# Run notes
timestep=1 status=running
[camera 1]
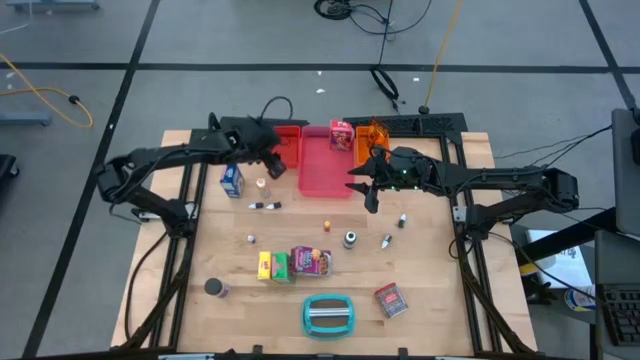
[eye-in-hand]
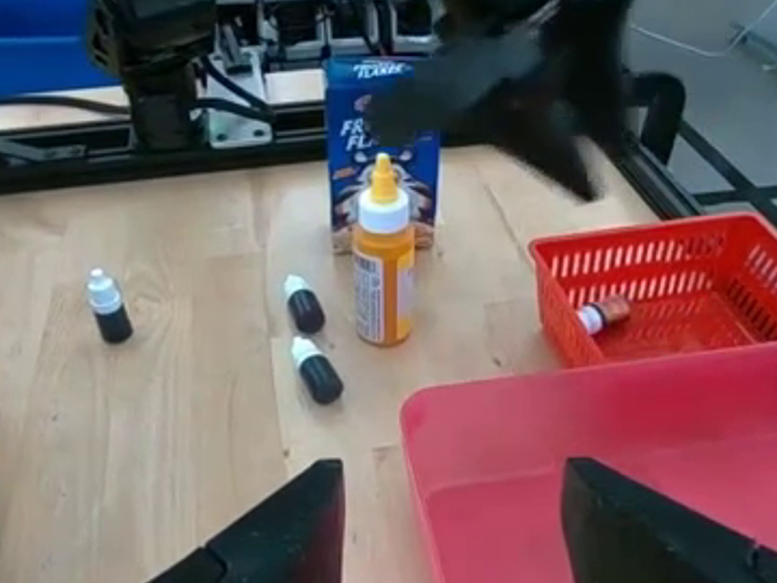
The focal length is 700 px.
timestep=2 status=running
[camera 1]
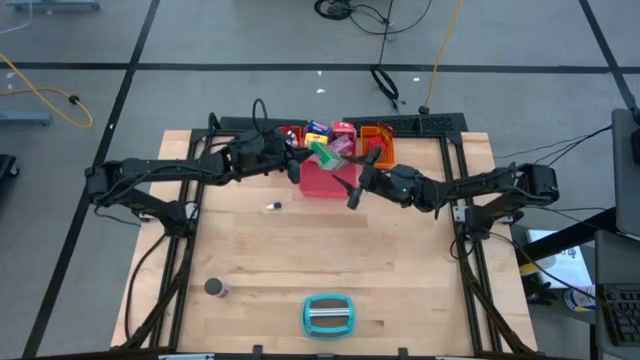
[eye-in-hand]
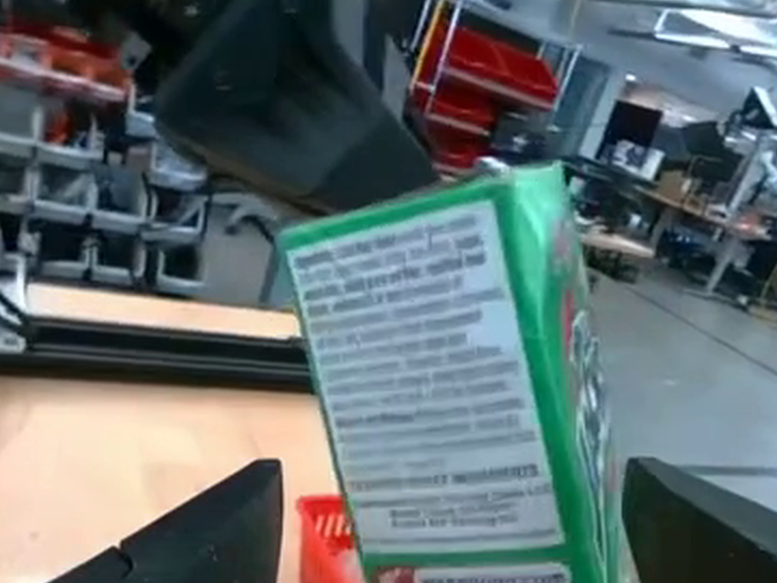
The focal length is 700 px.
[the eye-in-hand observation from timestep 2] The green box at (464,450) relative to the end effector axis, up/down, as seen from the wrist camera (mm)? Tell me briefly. Should be 4 mm up.
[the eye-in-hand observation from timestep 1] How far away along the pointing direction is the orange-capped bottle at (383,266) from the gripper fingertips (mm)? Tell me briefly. Around 288 mm forward.
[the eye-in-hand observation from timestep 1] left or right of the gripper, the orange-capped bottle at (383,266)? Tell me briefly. Going by the photo, left.
